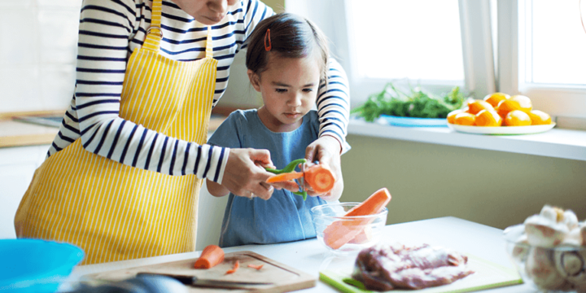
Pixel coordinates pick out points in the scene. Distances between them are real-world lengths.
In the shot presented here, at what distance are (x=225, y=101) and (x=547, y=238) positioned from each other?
2013 millimetres

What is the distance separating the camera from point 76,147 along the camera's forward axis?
3.71 feet

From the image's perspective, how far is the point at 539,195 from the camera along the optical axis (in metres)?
1.38

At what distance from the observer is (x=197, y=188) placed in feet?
4.26

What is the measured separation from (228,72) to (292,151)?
0.25m

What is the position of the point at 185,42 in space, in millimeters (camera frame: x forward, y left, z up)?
(1179, 237, 230)

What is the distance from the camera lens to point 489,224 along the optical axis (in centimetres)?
149

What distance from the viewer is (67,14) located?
8.15 feet

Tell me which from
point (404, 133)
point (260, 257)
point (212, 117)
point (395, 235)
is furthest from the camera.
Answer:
point (212, 117)

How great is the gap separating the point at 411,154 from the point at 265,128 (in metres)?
0.64

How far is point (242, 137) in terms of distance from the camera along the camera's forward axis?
51.8 inches

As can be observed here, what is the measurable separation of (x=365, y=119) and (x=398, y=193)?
0.94ft

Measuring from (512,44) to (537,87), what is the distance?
149mm

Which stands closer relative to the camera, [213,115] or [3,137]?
[3,137]

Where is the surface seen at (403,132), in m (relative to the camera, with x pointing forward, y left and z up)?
(1.70, -0.35, 0.05)

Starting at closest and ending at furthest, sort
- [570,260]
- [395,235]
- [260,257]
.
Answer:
1. [570,260]
2. [260,257]
3. [395,235]

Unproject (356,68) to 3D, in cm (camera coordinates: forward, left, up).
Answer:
(223, -26, 33)

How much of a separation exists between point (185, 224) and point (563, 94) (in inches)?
43.5

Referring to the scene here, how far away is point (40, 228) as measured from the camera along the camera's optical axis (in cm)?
112

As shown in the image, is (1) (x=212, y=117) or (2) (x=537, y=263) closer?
(2) (x=537, y=263)

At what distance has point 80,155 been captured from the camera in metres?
1.12

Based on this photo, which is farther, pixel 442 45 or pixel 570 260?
pixel 442 45

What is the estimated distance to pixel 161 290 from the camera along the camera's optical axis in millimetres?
674
